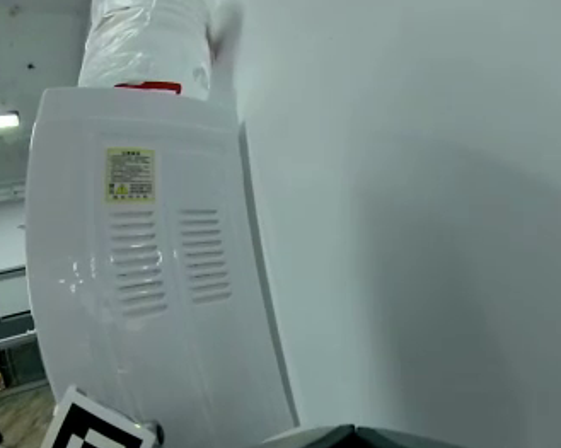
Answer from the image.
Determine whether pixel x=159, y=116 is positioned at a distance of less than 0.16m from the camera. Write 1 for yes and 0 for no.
0
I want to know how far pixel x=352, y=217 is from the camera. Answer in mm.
227mm.
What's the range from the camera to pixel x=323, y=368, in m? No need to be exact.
0.26m.
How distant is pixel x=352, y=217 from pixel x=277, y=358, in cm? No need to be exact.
23cm.
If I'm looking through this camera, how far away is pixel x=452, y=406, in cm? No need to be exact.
13cm.
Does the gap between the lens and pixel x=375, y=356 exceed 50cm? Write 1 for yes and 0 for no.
0
